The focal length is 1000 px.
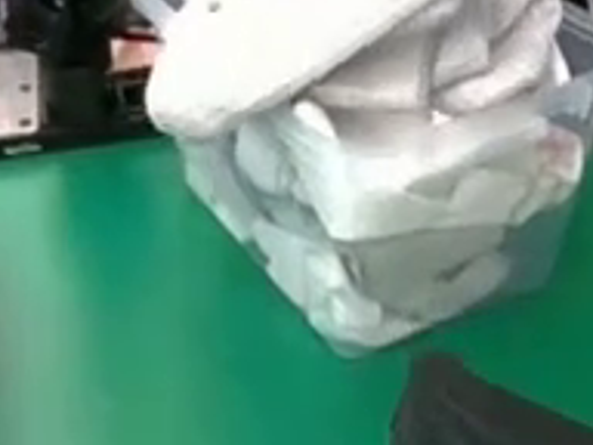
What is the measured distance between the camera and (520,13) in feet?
1.856

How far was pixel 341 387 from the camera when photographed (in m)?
0.565

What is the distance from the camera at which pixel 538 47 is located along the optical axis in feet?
1.814

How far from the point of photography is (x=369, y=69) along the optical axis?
20.51 inches

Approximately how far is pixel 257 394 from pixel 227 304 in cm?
7.7

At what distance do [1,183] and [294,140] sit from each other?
0.295 metres

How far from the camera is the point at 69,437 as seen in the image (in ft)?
1.742

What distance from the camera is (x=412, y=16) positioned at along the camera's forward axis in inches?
19.92

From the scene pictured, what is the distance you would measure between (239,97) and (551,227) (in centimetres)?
18.6

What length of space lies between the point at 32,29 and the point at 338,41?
0.999 feet

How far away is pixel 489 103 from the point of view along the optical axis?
52.6cm

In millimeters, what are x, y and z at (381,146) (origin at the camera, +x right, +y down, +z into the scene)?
(38, -37, 505)

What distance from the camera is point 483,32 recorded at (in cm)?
54.8

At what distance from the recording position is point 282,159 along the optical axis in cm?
54.2

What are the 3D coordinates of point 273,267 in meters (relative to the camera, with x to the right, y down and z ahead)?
(-0.017, 0.027, 0.610)

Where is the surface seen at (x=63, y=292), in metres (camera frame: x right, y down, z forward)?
(-0.149, 0.044, 0.626)
